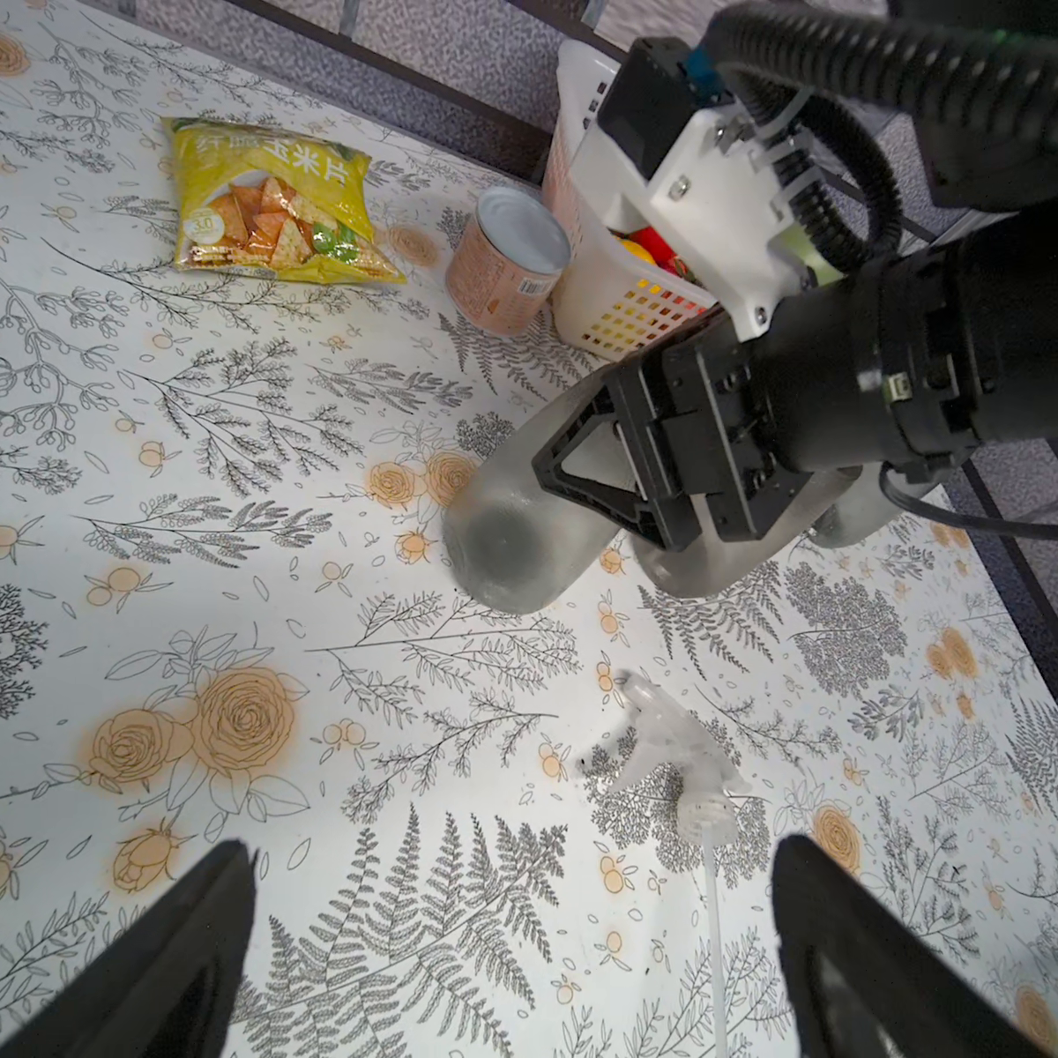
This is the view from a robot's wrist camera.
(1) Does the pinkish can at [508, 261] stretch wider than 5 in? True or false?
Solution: False
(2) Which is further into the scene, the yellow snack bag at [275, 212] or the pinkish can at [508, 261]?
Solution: The pinkish can
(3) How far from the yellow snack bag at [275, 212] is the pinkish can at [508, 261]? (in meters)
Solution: 0.146 m
